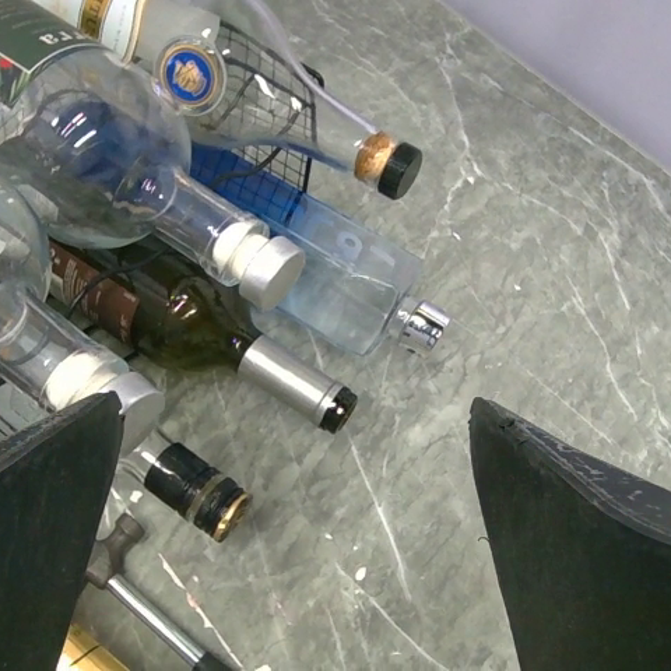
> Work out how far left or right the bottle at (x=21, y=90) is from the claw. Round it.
Left: 5 in
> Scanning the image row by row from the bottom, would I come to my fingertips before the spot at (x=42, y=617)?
No
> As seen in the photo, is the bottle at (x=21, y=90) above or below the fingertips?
Above
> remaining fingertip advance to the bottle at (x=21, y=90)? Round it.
~6 in
